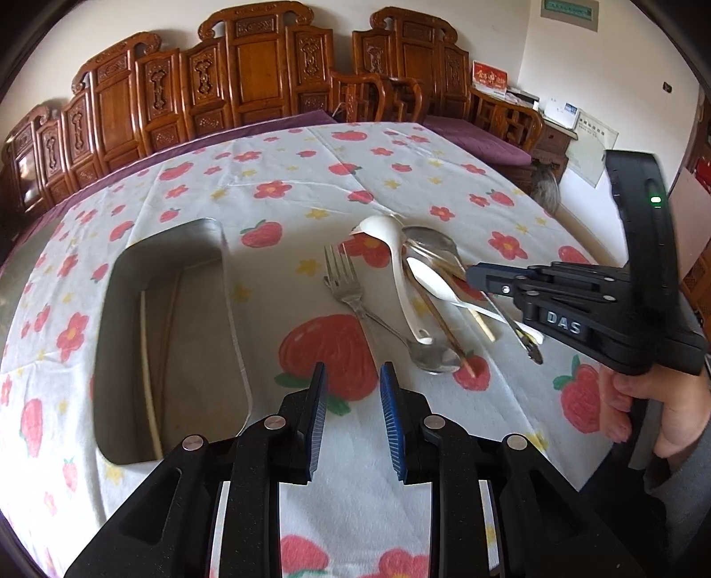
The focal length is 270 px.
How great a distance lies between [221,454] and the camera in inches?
2.61

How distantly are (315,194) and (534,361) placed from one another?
0.329 meters

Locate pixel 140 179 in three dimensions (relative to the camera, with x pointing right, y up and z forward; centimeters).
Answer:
(-47.4, 27.2, 41.8)

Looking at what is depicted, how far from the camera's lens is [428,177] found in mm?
410

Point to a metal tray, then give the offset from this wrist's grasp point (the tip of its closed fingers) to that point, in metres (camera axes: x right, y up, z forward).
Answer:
(169, 337), offset (-0.167, 0.003, 0.072)

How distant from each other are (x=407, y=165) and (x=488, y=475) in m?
0.476

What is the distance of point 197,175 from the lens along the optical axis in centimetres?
40.1

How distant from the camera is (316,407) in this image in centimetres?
9.3

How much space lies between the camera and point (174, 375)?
7.18 inches

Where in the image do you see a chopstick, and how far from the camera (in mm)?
(146,378), 176 mm

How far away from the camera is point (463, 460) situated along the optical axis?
0.059 metres

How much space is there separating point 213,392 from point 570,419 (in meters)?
0.304

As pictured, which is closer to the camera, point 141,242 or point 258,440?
point 258,440

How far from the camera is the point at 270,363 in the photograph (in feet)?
0.653

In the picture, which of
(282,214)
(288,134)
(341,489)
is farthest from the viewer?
(288,134)

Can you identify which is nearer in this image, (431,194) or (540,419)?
(540,419)

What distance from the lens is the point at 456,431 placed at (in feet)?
0.230

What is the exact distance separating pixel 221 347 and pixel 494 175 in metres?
0.555

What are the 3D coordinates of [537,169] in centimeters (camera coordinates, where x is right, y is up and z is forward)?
(109.3, 79.9, 122.3)
